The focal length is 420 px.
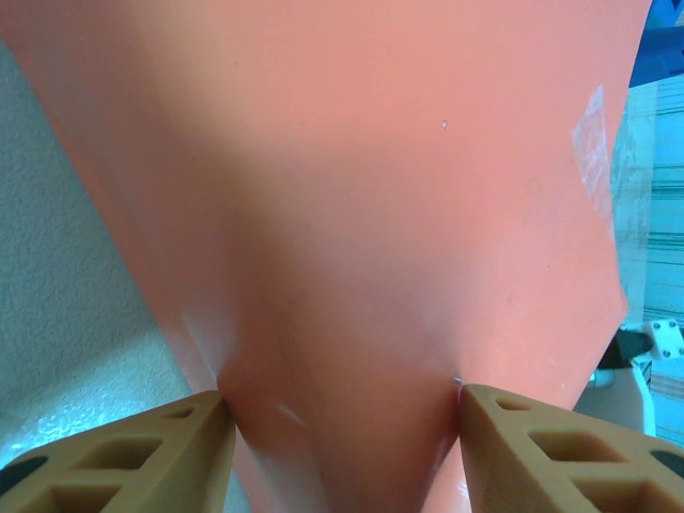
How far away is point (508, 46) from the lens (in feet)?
0.315

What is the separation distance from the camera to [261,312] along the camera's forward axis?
0.066 m

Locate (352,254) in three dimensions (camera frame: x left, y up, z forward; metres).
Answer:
(-0.002, 0.000, 0.069)

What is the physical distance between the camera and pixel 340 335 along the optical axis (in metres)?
0.069

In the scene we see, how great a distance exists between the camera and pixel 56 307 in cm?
9.9

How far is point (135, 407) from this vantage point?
113mm

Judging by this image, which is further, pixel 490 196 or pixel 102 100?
pixel 490 196

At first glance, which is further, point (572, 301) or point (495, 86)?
point (572, 301)

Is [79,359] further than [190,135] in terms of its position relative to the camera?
Yes

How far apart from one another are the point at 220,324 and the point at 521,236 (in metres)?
0.079

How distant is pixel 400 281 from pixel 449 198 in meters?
0.023

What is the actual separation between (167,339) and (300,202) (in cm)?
7.6

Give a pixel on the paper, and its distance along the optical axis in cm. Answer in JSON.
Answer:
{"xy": [353, 214], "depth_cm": 6.9}

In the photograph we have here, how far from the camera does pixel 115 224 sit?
4.04 inches

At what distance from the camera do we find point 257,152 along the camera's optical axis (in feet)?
0.195

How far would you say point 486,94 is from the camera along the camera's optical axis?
0.305 ft

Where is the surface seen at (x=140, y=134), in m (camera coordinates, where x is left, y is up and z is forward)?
(0.031, 0.019, 0.064)

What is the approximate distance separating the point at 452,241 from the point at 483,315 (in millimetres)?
23
